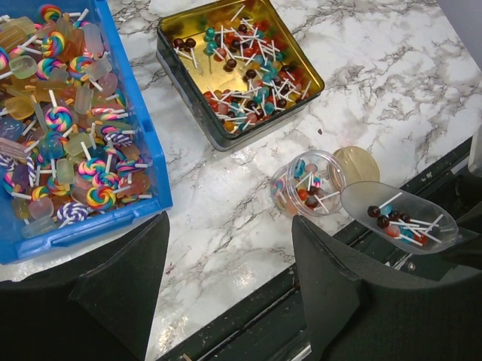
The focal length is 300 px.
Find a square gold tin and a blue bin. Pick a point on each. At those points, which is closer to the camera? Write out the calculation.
Square gold tin: at (241, 68), depth ~ 43.0 cm
Blue bin: at (68, 128), depth ~ 29.2 cm
Compare the depths: 29.2 < 43.0
Closer to the camera: blue bin
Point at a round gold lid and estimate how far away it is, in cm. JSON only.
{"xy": [356, 164], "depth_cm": 44.5}
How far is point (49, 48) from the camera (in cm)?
28.2
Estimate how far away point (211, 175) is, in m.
0.381
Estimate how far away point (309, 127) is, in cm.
44.7
